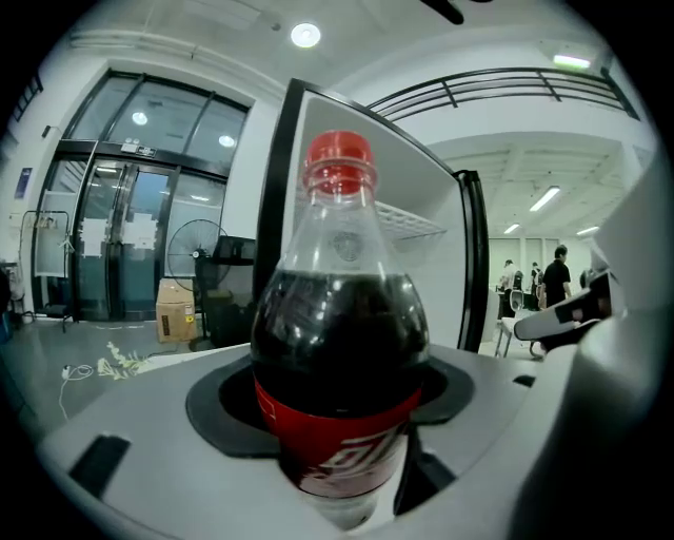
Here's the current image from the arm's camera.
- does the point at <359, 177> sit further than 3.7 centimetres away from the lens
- yes
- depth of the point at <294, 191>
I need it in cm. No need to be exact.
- Maybe 14 centimetres.
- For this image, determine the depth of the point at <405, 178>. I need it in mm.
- Close to 303 millimetres.
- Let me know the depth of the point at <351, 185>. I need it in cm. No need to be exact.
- Roughly 8 centimetres.
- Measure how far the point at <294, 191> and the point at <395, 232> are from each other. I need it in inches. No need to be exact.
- They're about 12 inches apart.
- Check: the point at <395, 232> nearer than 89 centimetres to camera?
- yes
